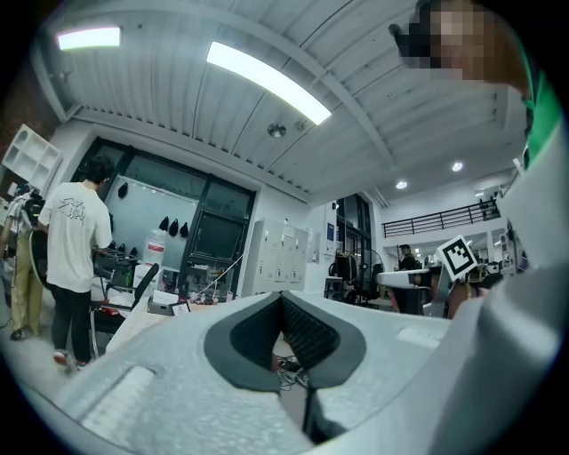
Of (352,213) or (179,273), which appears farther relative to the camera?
(352,213)

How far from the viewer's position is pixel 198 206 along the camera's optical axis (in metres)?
2.085

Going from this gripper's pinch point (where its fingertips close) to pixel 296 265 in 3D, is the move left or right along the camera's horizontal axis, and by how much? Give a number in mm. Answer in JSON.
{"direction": "right", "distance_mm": 228}

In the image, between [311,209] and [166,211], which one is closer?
[166,211]

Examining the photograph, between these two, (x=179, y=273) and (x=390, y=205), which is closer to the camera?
(x=179, y=273)

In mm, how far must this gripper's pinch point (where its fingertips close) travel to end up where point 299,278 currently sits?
2220

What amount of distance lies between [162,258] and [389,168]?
138.26 inches

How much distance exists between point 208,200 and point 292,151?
5.812ft

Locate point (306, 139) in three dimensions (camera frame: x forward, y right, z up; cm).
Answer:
(177.9, 35.5, 126.6)

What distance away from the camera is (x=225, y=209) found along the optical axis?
255.1 centimetres

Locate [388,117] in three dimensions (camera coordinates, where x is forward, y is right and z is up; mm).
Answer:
(1083, 1265, 1281)

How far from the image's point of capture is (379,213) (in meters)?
6.805

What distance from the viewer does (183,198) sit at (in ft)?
6.742

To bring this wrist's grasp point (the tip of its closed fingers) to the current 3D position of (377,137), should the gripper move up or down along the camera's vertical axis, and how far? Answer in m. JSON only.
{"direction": "up", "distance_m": 1.153}

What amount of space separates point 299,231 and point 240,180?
147.6cm

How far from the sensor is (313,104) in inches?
37.92

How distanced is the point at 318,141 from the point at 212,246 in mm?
2533

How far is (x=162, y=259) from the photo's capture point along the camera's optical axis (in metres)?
1.375

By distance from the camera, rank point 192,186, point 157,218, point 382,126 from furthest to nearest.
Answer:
point 192,186
point 157,218
point 382,126

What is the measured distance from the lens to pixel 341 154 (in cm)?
191.1

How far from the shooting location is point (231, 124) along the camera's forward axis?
1623 mm

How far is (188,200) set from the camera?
82.98 inches

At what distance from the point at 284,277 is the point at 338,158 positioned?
212.4 centimetres

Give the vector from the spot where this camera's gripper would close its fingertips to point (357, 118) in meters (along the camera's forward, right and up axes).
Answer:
(1.028, 0.826, 1.235)

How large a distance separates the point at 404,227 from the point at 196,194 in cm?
883.5

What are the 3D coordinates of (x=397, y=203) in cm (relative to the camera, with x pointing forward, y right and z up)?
(626.9, 661.1, 128.7)

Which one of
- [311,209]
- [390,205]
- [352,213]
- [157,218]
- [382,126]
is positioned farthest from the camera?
[390,205]
